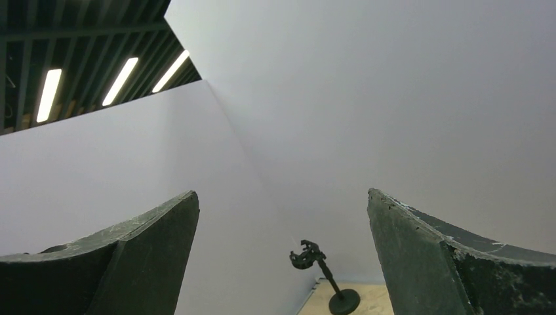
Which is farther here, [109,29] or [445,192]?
[109,29]

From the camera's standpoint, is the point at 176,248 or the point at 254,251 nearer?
the point at 176,248

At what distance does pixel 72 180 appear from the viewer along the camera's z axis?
73.2 centimetres

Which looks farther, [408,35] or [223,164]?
[223,164]

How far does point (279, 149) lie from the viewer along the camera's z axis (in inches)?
39.45

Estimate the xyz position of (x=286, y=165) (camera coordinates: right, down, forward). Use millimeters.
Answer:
(12, 15, 1014)

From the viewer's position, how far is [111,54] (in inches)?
111.20

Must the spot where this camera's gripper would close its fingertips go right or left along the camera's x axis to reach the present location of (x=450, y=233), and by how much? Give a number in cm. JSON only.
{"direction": "right", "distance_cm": 5.2}

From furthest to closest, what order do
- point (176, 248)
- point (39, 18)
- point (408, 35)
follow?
point (39, 18) > point (408, 35) > point (176, 248)

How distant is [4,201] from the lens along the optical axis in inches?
25.20

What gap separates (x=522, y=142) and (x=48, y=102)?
3.631 meters

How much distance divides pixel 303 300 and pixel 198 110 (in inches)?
32.92

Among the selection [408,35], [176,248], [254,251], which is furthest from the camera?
[254,251]

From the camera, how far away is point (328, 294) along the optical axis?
1030mm

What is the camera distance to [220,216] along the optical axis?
0.983 metres

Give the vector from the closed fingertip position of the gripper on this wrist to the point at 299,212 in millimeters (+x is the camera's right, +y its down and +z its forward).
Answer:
(64, 167, 925)

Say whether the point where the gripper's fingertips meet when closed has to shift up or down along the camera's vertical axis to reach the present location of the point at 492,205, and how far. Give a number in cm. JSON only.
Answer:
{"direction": "down", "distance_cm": 7.5}

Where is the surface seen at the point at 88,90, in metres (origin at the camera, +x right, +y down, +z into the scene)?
(-2.102, -0.769, 3.043)

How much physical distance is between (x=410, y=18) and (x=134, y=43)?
3.000 metres

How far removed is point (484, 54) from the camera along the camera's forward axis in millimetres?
548

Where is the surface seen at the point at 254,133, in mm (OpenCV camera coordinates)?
(-105, -102, 1044)

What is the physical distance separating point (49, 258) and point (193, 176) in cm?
92.2

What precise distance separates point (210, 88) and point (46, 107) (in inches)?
107.97

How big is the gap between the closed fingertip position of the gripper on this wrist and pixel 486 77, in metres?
0.611

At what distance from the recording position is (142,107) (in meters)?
0.900

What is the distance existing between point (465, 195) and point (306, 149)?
0.457 m

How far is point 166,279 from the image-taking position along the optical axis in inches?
4.54
